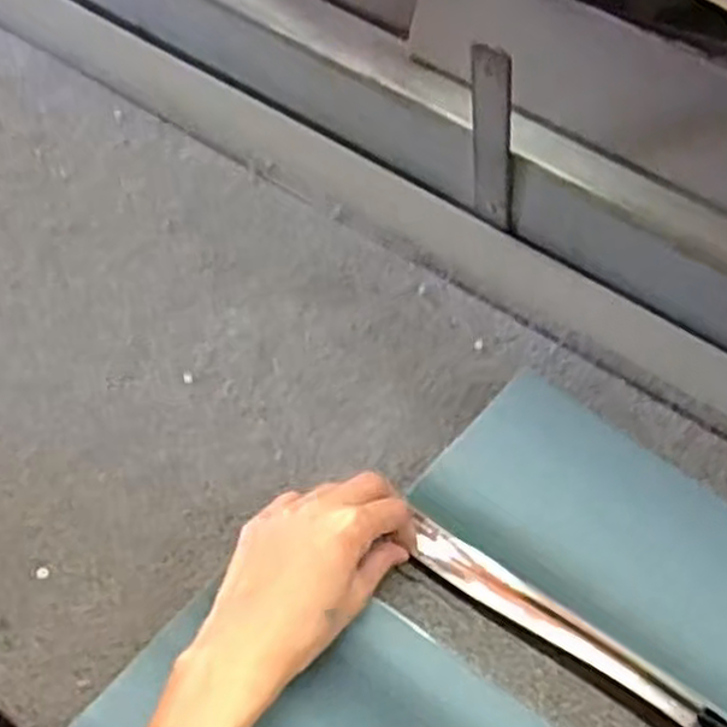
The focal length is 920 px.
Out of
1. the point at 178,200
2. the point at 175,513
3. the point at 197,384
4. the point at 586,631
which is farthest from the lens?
the point at 178,200

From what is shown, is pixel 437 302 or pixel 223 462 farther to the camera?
pixel 437 302

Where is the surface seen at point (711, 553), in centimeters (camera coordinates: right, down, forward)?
(17.8, 9.6, 45.0)

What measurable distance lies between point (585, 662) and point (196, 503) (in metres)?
0.232

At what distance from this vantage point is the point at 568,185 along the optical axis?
55.5 cm

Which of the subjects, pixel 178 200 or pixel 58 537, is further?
pixel 178 200

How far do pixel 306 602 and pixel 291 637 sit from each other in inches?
0.66

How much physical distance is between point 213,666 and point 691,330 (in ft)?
1.095

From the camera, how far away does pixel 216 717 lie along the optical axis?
37.9 centimetres

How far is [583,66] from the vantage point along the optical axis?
538mm

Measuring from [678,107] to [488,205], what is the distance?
0.430ft

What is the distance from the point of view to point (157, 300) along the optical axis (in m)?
0.619

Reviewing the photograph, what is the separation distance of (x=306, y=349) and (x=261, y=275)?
68 millimetres

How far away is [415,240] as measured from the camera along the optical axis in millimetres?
630

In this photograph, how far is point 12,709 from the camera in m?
0.466

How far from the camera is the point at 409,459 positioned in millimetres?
531

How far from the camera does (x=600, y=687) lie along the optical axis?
1.446 feet

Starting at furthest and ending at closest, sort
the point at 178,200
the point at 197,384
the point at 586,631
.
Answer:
the point at 178,200, the point at 197,384, the point at 586,631

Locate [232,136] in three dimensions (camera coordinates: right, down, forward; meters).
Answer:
(-0.091, -0.157, 0.703)

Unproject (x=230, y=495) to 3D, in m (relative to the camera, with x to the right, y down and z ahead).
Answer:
(-0.075, 0.077, 0.528)

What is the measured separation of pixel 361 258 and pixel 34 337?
214mm

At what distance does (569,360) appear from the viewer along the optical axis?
56.6 centimetres
